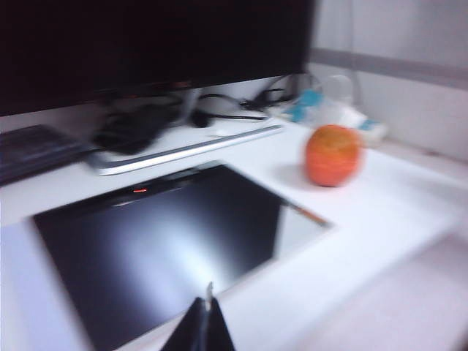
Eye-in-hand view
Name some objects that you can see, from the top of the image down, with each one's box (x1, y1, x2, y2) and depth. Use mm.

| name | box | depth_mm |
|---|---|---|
| black computer monitor | [0, 0, 314, 116] | 374 |
| black cable | [198, 94, 242, 105] | 718 |
| orange fruit | [305, 124, 361, 186] | 375 |
| black keyboard | [0, 125, 86, 186] | 421 |

